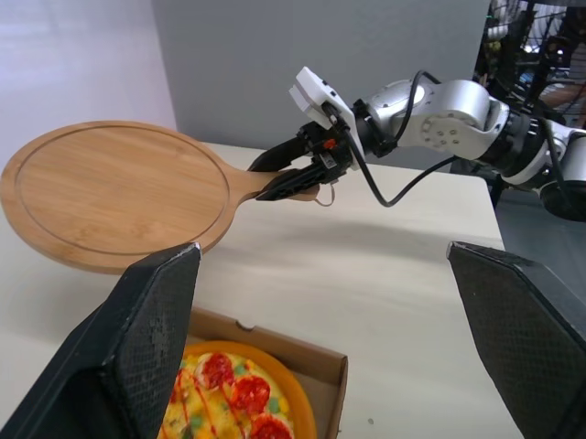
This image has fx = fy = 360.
From where the camera sits, does the point at (179, 279) lie nearer than the point at (387, 346)? -> Yes.
Tell me the distance between the camera and the point at (110, 179). -> 311 mm.
Please compute the straight-line distance between the point at (155, 28) and the point at (306, 99). -> 686 mm.
How far is the point at (206, 221) from me, looking through this camera? -> 308 mm.
